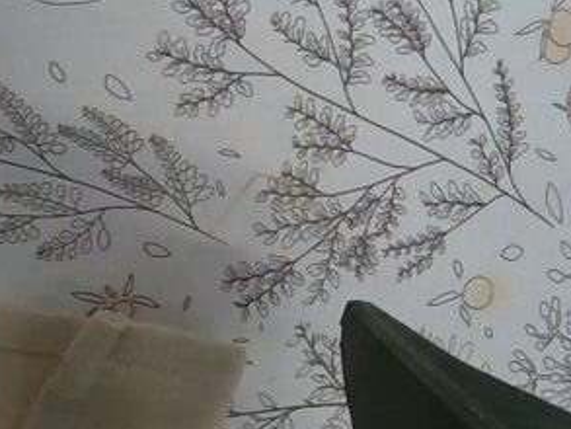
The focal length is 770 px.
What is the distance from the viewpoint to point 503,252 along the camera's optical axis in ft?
0.68

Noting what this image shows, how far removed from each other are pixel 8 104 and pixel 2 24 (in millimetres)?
16

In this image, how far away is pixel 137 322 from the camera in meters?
0.17

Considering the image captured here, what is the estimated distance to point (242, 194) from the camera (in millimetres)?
176

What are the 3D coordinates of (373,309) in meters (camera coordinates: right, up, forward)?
(0.015, -0.017, 0.143)

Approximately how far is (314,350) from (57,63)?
0.299 ft

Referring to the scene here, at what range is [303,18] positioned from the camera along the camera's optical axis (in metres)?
0.17

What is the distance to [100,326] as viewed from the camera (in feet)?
0.54

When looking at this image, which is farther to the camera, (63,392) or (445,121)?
(445,121)

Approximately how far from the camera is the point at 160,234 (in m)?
0.17

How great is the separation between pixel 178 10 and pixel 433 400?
0.330ft

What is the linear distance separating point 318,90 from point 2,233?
3.06 inches

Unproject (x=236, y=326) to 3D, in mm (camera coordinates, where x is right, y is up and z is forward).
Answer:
(-12, -26, 181)

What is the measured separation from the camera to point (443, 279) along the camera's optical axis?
20.1 cm

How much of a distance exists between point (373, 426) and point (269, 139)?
72 mm

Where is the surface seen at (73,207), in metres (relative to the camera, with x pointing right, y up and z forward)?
(-0.046, 0.001, 0.161)

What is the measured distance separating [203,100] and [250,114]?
0.45 inches

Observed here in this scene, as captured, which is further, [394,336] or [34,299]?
[34,299]

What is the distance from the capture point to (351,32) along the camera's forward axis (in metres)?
0.18

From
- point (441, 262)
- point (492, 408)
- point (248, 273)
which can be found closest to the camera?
point (492, 408)

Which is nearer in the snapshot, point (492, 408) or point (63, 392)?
point (492, 408)

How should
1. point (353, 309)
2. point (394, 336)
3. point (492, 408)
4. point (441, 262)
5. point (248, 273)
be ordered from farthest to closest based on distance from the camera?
point (441, 262), point (248, 273), point (353, 309), point (394, 336), point (492, 408)

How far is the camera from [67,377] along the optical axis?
16.1 centimetres
